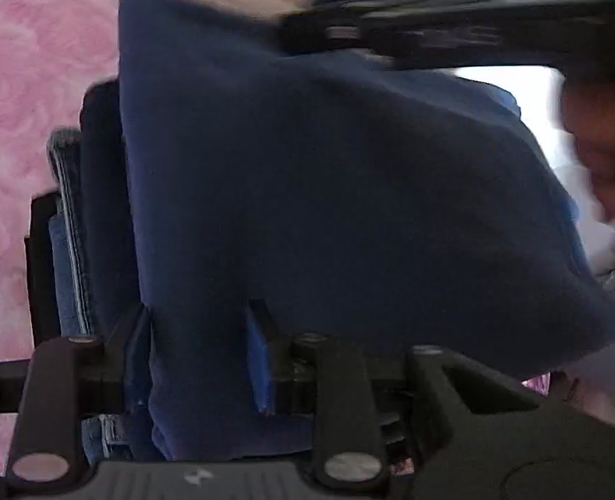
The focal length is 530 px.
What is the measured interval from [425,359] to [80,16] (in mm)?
609

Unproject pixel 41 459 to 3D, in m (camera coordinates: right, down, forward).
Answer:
(-0.034, 0.029, 0.060)

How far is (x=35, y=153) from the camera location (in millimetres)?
440

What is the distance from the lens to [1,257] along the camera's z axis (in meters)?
0.383

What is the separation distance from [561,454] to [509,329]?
0.152 metres

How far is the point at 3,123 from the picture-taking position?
43.7cm

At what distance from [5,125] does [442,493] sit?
0.506m

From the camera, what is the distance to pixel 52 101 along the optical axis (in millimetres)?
475

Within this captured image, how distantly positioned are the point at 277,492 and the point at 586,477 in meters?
0.043

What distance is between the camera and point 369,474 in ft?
0.214

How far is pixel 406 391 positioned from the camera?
0.096 metres

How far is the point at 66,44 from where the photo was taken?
20.31 inches

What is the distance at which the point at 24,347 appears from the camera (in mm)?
361

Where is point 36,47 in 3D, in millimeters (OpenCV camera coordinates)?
(-294, -222, 496)

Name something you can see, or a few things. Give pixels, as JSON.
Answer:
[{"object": "folded navy garment", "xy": [323, 187]}]
